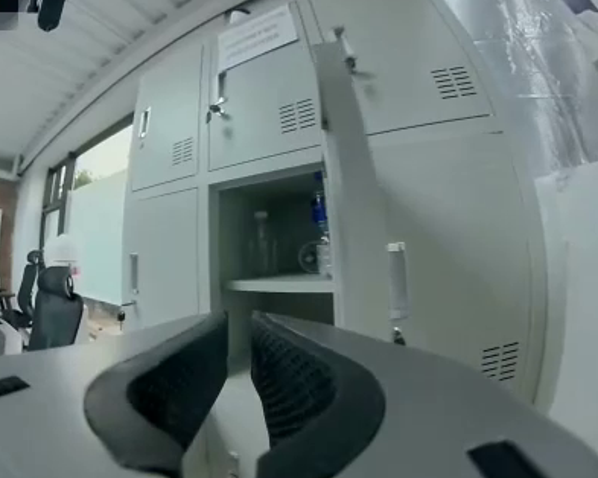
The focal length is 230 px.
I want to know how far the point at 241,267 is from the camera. 54.4cm.
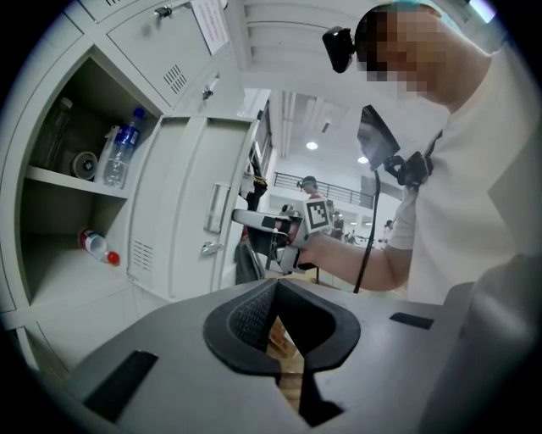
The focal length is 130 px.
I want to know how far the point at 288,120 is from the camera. 406.8cm.
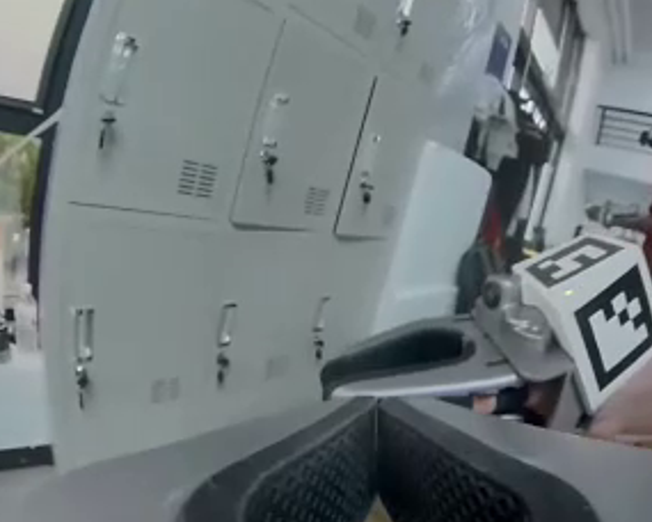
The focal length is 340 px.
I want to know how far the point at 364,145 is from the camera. 84.9cm.
